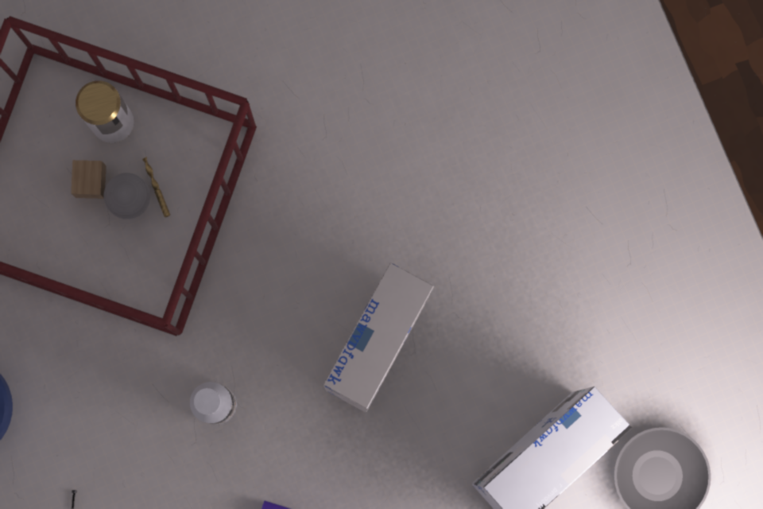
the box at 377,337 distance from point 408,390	0.23 m.
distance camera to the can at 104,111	2.09 m.
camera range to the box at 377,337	1.98 m.
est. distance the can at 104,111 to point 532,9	0.56 m.
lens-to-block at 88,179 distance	2.18 m.
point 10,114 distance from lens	2.22 m.
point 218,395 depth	2.04 m.
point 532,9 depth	2.25 m.
